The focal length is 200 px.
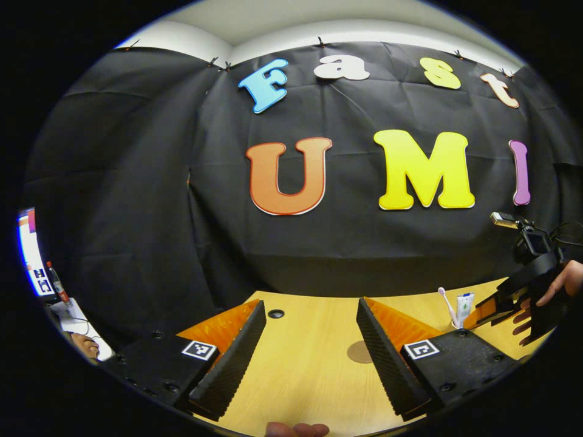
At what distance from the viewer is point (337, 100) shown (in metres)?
0.554

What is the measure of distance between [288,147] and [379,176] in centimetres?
31.9

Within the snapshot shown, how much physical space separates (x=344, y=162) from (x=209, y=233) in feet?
1.846

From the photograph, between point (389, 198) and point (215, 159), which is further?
point (215, 159)

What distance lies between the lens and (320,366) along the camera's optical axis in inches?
11.30

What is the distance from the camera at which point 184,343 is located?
66 millimetres

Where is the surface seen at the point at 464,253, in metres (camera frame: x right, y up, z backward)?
(0.578, -0.134, -0.453)

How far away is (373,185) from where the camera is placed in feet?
1.791

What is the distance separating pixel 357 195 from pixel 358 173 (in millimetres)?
78

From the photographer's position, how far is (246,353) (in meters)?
0.088

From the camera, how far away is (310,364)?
0.971 feet

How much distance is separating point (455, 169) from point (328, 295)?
65.8 cm

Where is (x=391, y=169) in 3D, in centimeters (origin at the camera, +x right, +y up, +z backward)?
(29.9, 17.4, -51.6)

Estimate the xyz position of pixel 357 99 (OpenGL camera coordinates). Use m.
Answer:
(0.212, 0.468, -0.522)

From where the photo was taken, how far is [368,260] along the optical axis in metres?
0.570

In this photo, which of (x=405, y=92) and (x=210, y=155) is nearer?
(x=405, y=92)

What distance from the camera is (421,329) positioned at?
7.6 cm

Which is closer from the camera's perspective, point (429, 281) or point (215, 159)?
point (429, 281)

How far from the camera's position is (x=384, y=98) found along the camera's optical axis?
48.6 centimetres

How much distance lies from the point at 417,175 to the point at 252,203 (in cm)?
55.4

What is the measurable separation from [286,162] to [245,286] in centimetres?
55.3
